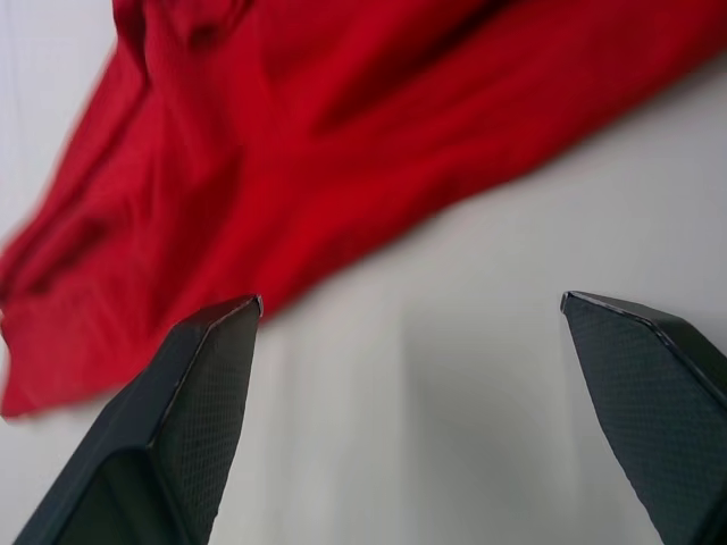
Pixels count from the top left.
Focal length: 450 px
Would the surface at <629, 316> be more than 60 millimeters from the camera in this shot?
Yep.
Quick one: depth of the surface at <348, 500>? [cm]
The surface at <348, 500> sits about 13.5 centimeters away.
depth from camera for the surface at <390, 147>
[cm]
The depth is 13.6 centimeters.
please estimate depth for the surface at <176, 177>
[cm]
I'd estimate 17.5 centimeters.
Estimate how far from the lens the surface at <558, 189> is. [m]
Around 0.105 meters.
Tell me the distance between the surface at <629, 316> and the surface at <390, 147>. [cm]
Estimated: 8.5 centimeters.
